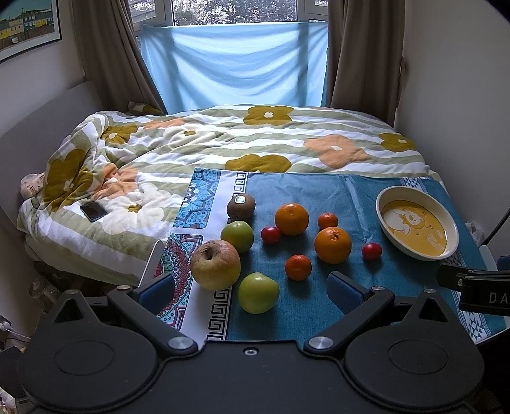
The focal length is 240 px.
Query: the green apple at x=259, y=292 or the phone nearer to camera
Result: The green apple.
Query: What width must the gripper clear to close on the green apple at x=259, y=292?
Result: ~54 millimeters.
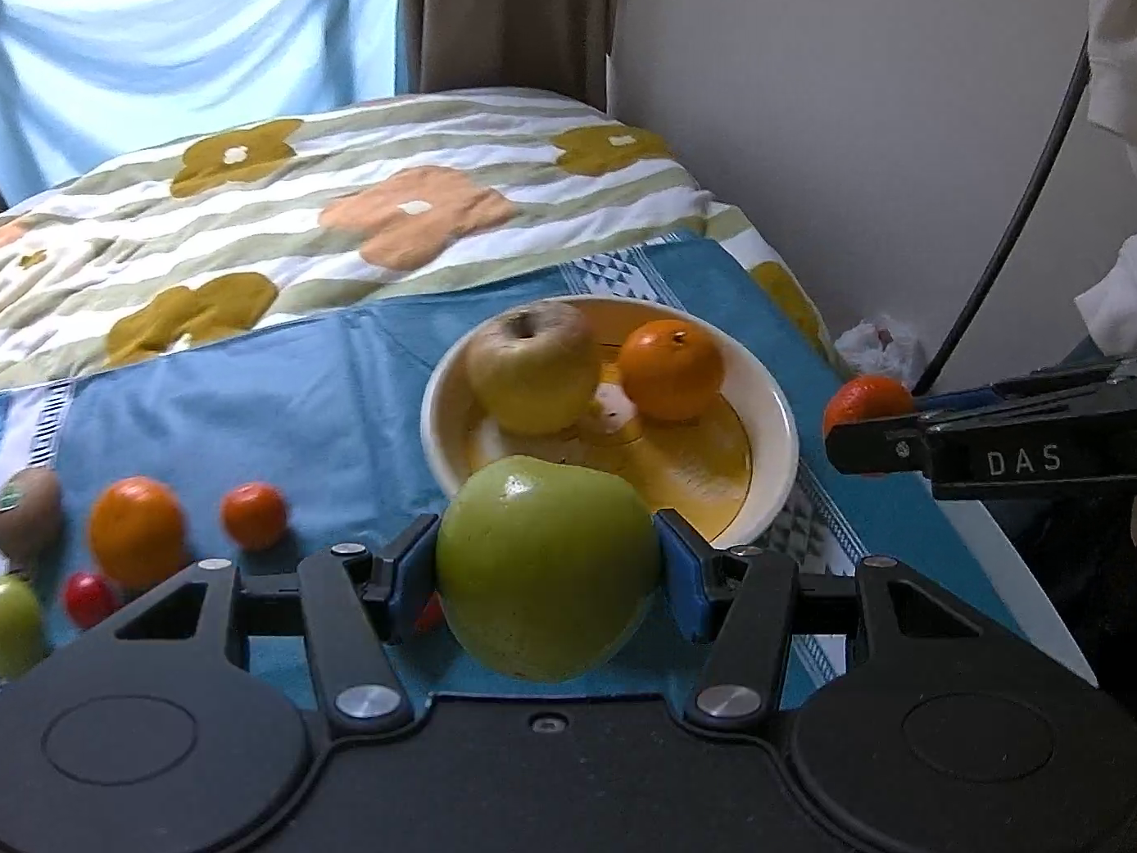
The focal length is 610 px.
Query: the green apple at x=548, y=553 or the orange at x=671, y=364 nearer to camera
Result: The green apple.
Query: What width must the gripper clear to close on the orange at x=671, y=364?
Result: ~59 millimeters.
